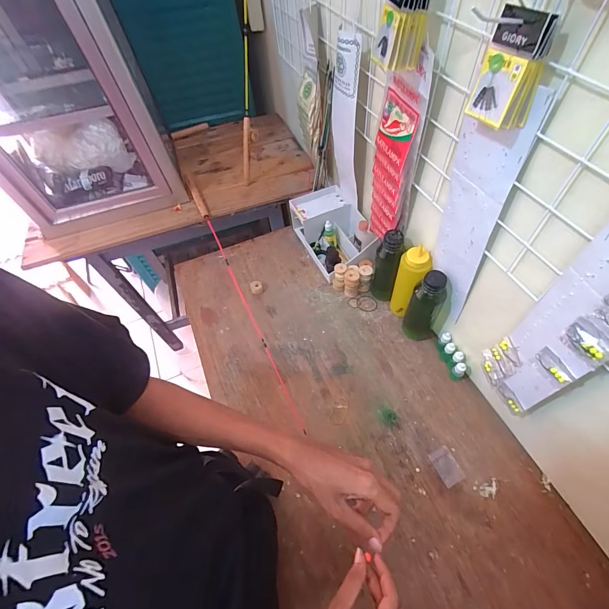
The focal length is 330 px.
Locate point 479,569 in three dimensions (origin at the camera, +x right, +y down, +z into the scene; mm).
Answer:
(268, 403, 488)

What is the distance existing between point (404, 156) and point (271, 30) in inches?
28.32

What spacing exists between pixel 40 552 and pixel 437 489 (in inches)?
21.52

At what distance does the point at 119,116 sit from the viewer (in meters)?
0.725

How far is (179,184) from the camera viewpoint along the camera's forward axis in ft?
2.867

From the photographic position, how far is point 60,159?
2.769 feet

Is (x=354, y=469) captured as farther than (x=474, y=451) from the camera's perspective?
No

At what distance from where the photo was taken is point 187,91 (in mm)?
1058

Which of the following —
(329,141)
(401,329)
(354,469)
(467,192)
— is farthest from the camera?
(329,141)

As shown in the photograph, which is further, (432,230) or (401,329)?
(401,329)

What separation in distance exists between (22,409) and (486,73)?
1.652ft

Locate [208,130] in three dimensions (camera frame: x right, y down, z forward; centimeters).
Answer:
(-31.4, -58.1, 108.8)

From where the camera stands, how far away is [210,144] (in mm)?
1071

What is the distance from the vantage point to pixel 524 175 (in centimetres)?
36.9

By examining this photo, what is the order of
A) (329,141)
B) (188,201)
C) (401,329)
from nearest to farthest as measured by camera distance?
(401,329), (329,141), (188,201)

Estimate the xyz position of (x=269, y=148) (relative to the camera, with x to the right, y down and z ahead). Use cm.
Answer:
(-11.1, -50.0, 103.4)

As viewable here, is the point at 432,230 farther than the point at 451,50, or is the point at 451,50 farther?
the point at 432,230

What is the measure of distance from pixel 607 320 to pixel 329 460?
0.333 meters

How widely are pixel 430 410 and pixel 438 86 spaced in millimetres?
556

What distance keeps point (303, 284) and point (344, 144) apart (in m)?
0.352

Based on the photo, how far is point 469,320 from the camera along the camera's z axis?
600 millimetres

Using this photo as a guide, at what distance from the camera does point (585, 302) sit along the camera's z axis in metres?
0.334

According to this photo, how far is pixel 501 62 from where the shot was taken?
310 mm
